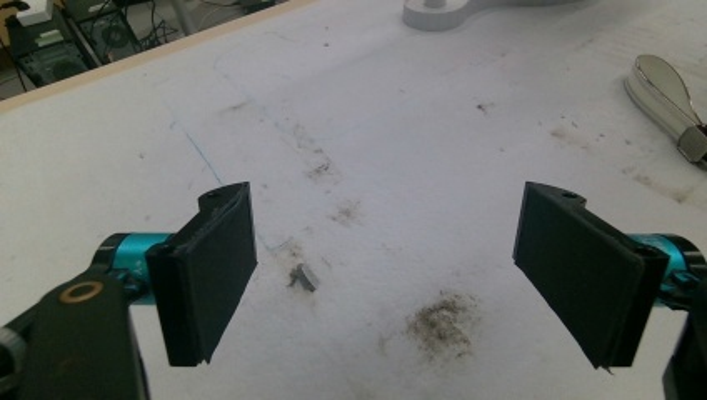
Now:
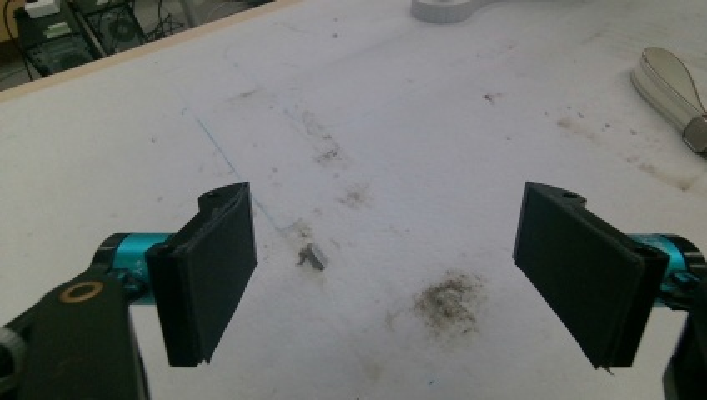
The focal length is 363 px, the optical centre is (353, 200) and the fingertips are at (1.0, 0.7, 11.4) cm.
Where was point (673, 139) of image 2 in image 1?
[668, 149]
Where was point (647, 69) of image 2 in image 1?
[641, 76]
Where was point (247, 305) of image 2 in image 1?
[237, 330]
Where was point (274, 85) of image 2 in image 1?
[264, 97]
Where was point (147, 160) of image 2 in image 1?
[135, 177]
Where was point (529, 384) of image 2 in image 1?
out of view
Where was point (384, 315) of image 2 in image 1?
[377, 339]
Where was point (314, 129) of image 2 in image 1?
[305, 142]
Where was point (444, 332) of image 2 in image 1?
[438, 356]
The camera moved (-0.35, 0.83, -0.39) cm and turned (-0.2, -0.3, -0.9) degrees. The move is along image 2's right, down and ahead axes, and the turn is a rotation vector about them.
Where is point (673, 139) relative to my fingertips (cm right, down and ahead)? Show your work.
Same point in image 1: (668, 149)
Lens distortion: small
Without the rotation = (668, 149) rotated by (0.2, 0.3, 0.9) degrees = (672, 152)
Parallax in y = 152 - 139 = 13 px
Pixels from centre = 152 - 200 = -48 px
Depth = (focal length * move down - pixels from centre * move ahead) / parallax = (363 * 0.83 - (-48) * (-0.39)) / 13 = (301.29 - 18.72) / 13 = 282.57 / 13 = 21.7 cm
Right of the camera: about 19.3 cm
Down from the camera: about -3.7 cm
Offset = (right, down, depth) - fingertips = (19.3, -3.7, 21.7) - (1.0, 0.7, 11.4) = (18.3, -4.4, 10.3) cm
If I closed now, would that point be between the fingertips? no
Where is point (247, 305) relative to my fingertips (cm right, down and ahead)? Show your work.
Same point in image 1: (237, 330)
Lens distortion: small
Without the rotation = (237, 330) rotated by (0.2, 0.3, 0.9) degrees = (237, 327)
Parallax in y = 327 - 305 = 22 px
Pixels from centre = 327 - 200 = 127 px
Depth = (focal length * move down - pixels from centre * move ahead) / parallax = (363 * 0.83 - 127 * (-0.39)) / 22 = (301.29 - (-49.53)) / 22 = 350.82 / 22 = 15.9 cm
Right of the camera = (x - centre x) * depth / focal length = (247 - 353) * 15.9 / 363 = -4.6 cm
Down from the camera = (y - centre y) * depth / focal length = (305 - 200) * 15.9 / 363 = 4.6 cm
Offset = (right, down, depth) - fingertips = (-4.6, 4.6, 15.9) - (1.0, 0.7, 11.4) = (-5.6, 3.9, 4.5) cm
If I closed now, would that point be between the fingertips? no
